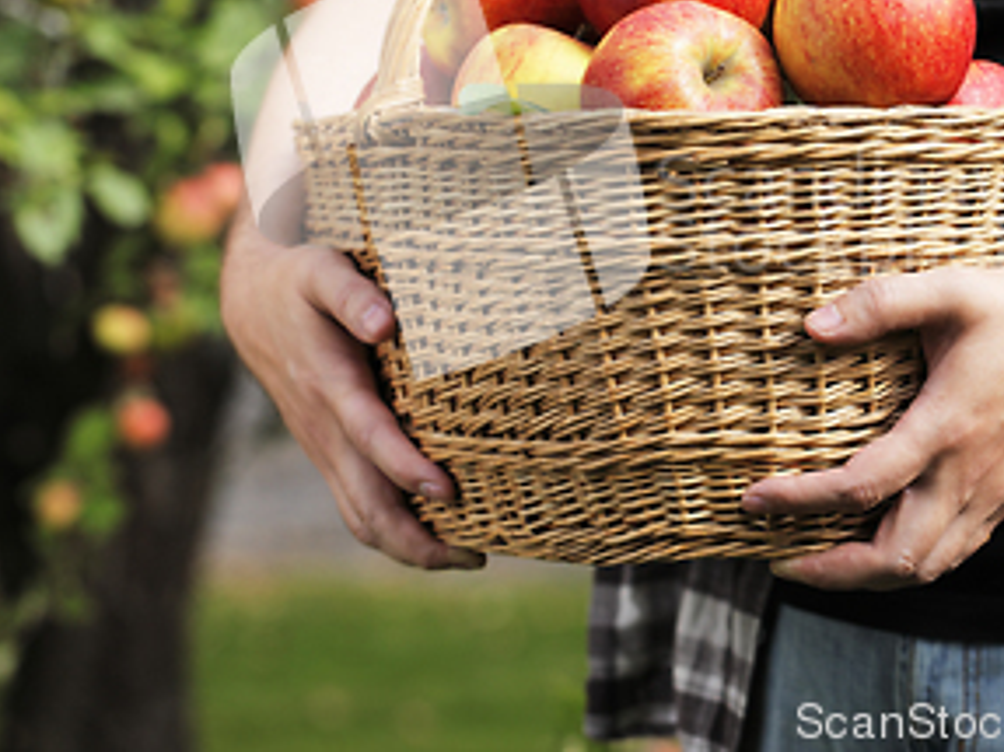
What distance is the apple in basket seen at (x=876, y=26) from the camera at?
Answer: 797 millimetres
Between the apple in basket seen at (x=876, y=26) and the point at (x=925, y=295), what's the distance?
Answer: 109 millimetres
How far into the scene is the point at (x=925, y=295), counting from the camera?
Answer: 789 millimetres
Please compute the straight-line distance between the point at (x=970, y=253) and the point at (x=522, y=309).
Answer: 184 millimetres
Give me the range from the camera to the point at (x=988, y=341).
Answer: 795 millimetres
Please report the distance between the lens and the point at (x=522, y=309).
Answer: 804 millimetres
